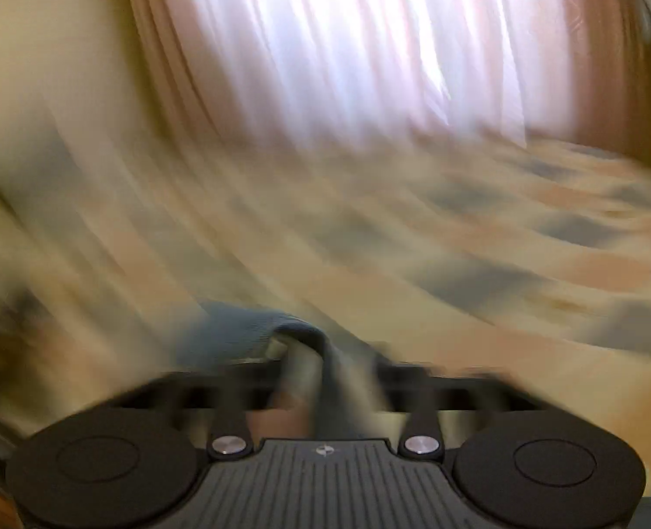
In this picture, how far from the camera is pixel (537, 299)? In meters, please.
0.395
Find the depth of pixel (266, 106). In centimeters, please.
144.9
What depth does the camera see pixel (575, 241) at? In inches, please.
18.1
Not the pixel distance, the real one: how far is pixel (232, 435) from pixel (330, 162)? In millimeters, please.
908
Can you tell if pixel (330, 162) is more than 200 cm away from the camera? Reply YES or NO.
NO.
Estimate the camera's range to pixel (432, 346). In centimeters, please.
39.0
